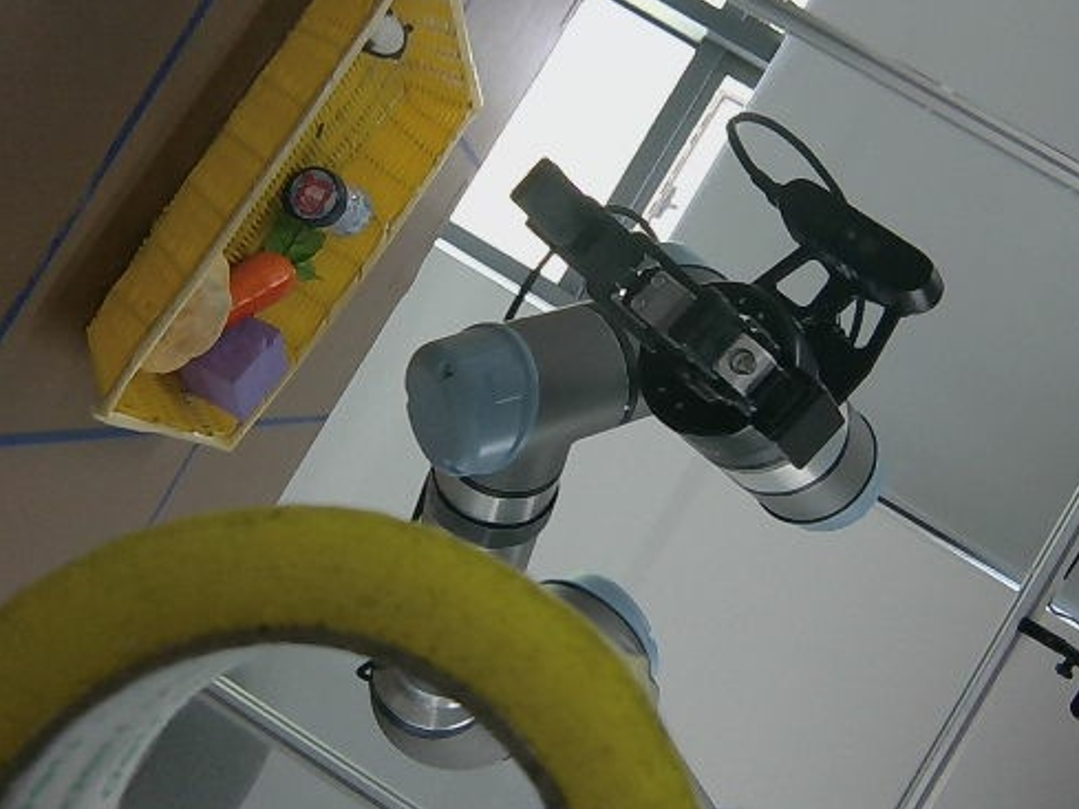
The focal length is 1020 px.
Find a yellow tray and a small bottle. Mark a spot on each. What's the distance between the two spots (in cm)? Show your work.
Yellow tray: pixel (378, 120), depth: about 93.4 cm
Small bottle: pixel (321, 197), depth: about 85.2 cm
Offset across the image: about 8.7 cm
Depth offset = 93.4 - 85.2 = 8.2 cm
Straight-line distance = sqrt(offset across the image^2 + depth offset^2) = sqrt(8.7^2 + 8.2^2) = 12.0 cm
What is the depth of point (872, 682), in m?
2.421
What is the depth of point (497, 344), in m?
0.489
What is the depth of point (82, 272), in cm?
65.8
